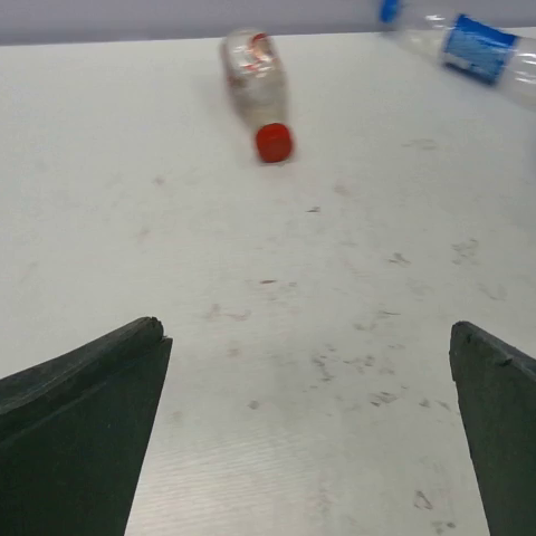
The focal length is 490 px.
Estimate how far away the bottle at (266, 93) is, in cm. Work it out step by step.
Physical size ≈ 5.6 cm
Endpoints: (235, 101), (286, 89)
Apparent size = √((286 - 235)² + (101 - 89)²) = 52 px
Distance from the camera = focal length · physical size / apparent size = 490 · 5.6 / 52 = 52.8 cm
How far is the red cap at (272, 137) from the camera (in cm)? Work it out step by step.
Physical size ≈ 3.7 cm
Endpoints: (269, 124), (278, 160)
Apparent size = √((278 - 269)² + (160 - 124)²) = 37 px
Distance from the camera = focal length · physical size / apparent size = 490 · 3.7 / 37 = 49.0 cm
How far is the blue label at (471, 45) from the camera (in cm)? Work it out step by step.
Physical size ≈ 7.2 cm
Endpoints: (449, 35), (505, 61)
Apparent size = √((505 - 449)² + (61 - 35)²) = 62 px
Distance from the camera = focal length · physical size / apparent size = 490 · 7.2 / 62 = 56.9 cm
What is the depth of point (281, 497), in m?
0.342
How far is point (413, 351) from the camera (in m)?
0.409
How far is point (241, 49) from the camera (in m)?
0.506
